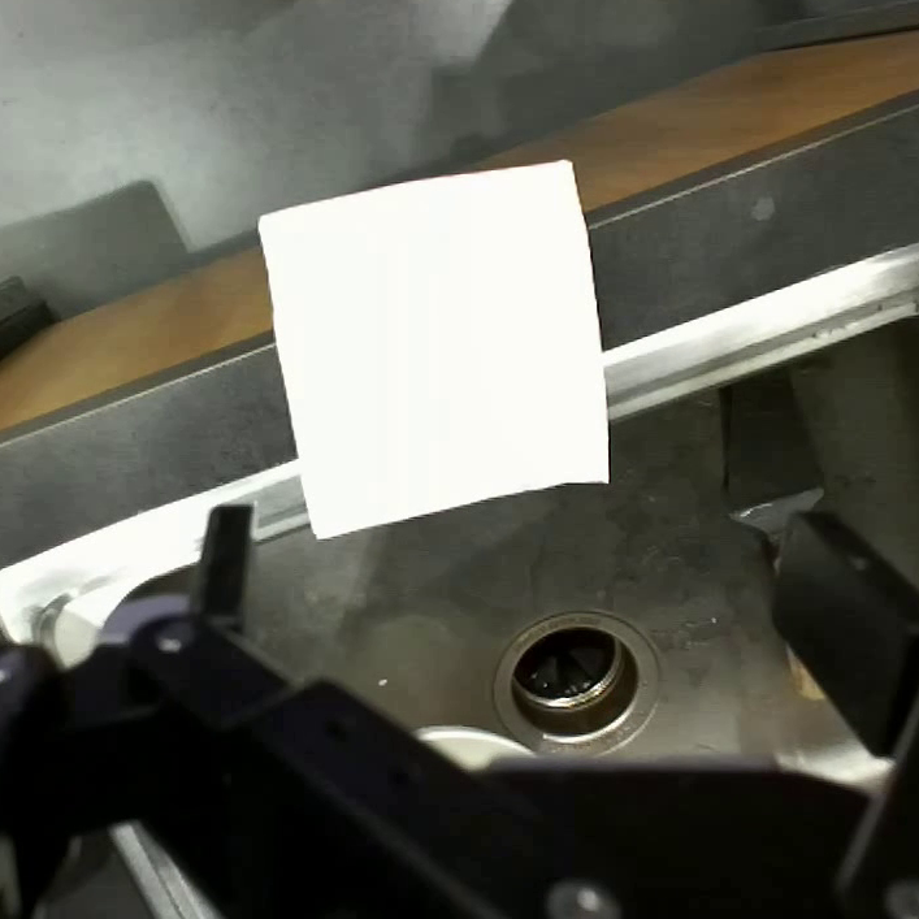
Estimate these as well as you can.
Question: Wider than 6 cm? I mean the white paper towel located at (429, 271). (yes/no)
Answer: Yes.

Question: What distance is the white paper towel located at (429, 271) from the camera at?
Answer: 42.5 cm.

